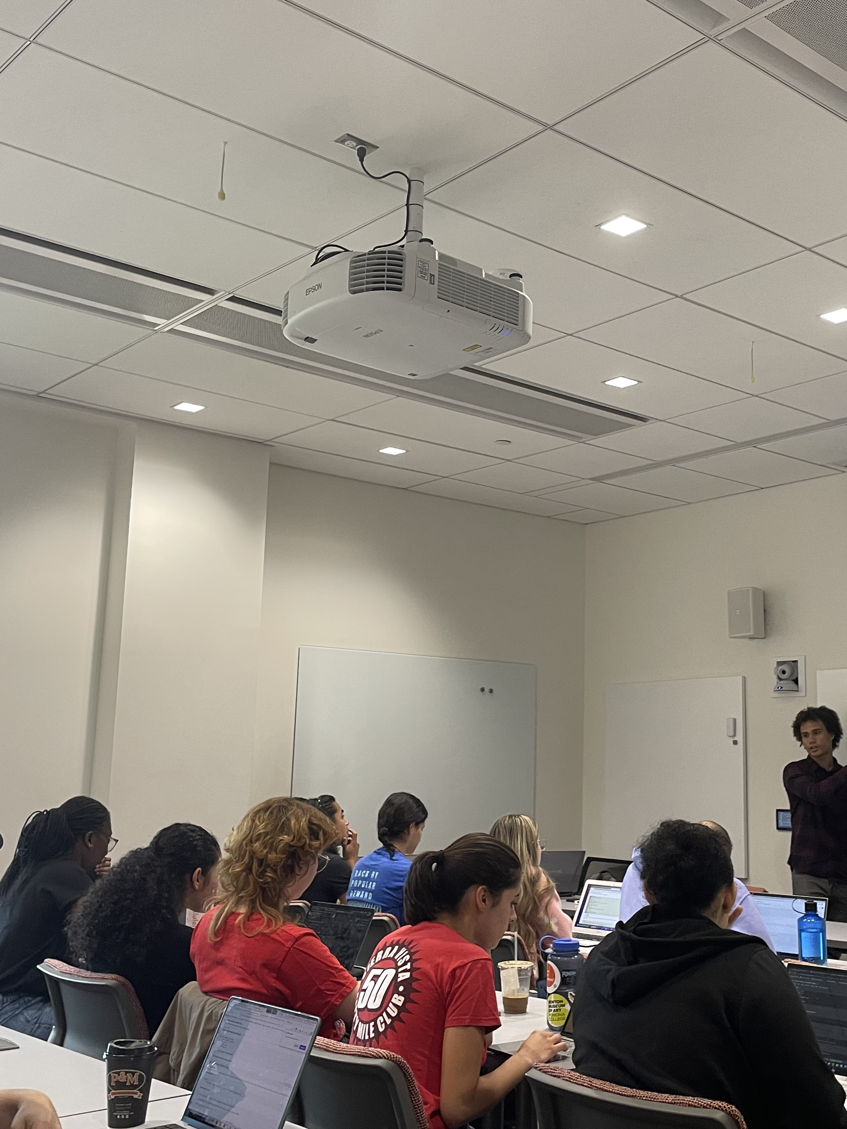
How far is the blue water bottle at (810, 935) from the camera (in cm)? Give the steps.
Edges: (811, 899), (813, 963)
Physical span ≈ 19.9 cm
Span in the image = √((813 − 811)² + (963 − 899)²) = 64 px
Focal length ≈ 1230 px
Depth = focal length × physical span / span in the image = 1230 × 19.9 / 64 = 382.5 cm
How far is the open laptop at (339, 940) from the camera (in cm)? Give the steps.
Edges: (302, 922), (362, 945)
Physical span ≈ 19.8 cm
Span in the image = √((362 − 302)² + (945 − 922)²) = 64 px
Depth = focal length × physical span / span in the image = 1230 × 19.8 / 64 = 380.5 cm
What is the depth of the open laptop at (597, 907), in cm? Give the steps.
Edges: (595, 879), (595, 942)
Physical span ≈ 25.2 cm
Span in the image = 942 − 879 = 63 px
Depth = focal length × physical span / span in the image = 1230 × 25.2 / 63 = 492.0 cm
